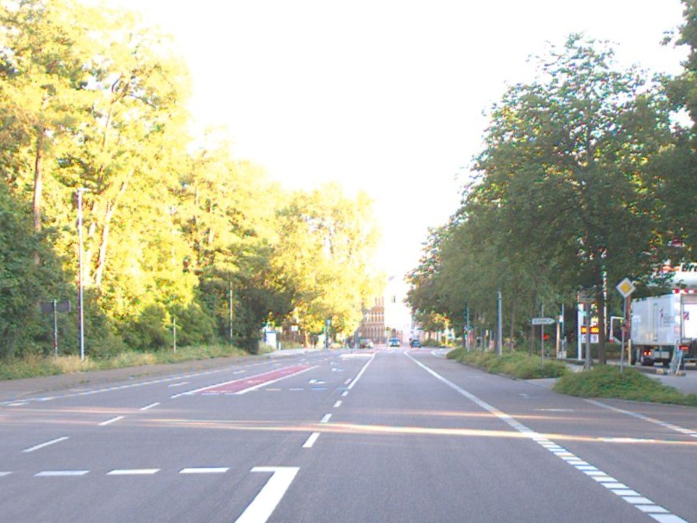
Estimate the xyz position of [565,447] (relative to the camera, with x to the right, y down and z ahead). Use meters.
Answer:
(3.14, 2.56, 19.91)

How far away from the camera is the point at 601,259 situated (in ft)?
129

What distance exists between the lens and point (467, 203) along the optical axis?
138ft

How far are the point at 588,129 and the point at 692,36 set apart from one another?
4.70m

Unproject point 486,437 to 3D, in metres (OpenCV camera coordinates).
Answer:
(2.13, 2.62, 21.47)

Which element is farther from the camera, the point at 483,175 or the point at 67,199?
the point at 67,199

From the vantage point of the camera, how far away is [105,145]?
78.5m

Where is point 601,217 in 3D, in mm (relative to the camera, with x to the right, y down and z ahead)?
(6995, -1161, 38243)

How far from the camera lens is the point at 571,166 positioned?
136 feet

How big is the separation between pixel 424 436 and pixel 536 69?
2177cm

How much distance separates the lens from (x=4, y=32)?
249 ft

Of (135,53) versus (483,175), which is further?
(135,53)

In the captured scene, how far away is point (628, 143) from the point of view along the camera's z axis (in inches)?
1658

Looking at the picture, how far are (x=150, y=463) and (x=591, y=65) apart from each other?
27935 mm

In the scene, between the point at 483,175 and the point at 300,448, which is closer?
the point at 300,448

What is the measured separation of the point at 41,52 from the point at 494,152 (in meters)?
44.2

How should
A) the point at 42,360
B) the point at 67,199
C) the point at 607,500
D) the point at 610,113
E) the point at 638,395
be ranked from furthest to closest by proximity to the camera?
1. the point at 67,199
2. the point at 42,360
3. the point at 610,113
4. the point at 638,395
5. the point at 607,500

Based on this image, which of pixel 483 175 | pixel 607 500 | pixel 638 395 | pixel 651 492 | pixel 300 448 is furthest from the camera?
pixel 483 175

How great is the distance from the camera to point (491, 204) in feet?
138

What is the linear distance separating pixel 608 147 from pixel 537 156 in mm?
2077

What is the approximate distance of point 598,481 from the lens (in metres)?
15.2

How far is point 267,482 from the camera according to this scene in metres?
14.9

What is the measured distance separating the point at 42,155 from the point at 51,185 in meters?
2.94
